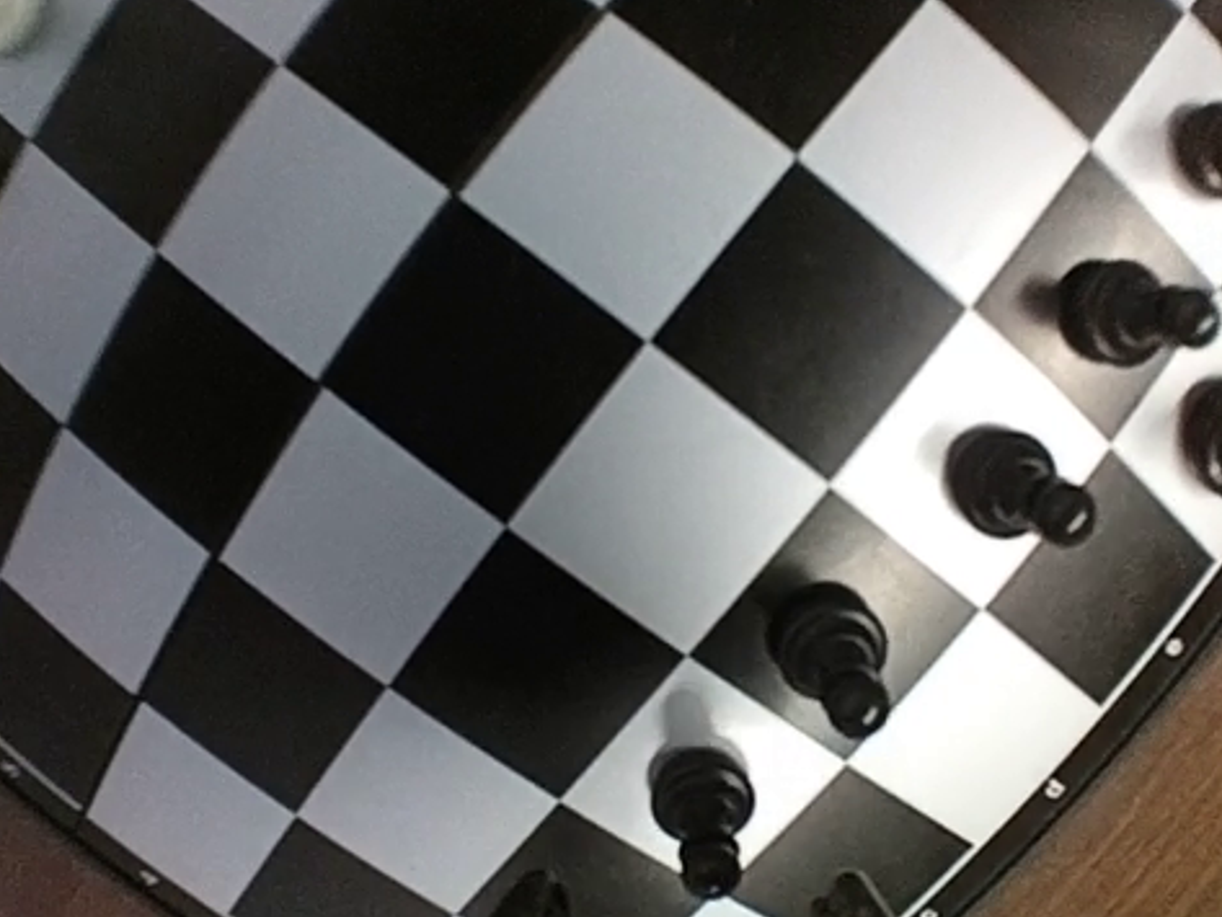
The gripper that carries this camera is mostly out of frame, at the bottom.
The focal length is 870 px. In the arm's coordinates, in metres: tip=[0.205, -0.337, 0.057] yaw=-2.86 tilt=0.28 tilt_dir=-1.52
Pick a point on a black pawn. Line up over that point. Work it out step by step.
Black pawn: at (1006, 486)
Spot straight below the gripper: (683, 823)
Gap right in the image ≈ 0.043 m
Gap up in the image ≈ 0.046 m
Image right, in the arm's axes = (cos(yaw), sin(yaw)) = (cos(-2.86), sin(-2.86)) = (-0.961, -0.278)
Image up, in the arm's axes = (-sin(yaw), cos(yaw)) = (0.278, -0.961)
Move = gap right × image right + gap up × image up = 0.043 × (-0.961, -0.278) + 0.046 × (0.278, -0.961) = (-0.029, -0.056) m
Goal = tip + move = (0.205, -0.337) + (-0.029, -0.056) = (0.176, -0.393) m
Distance to move = √((-0.029)² + (-0.056)²) = 0.063 m
Lined up to begin with (within 0.02 m)? 0.063 ≥ 0.02, so no
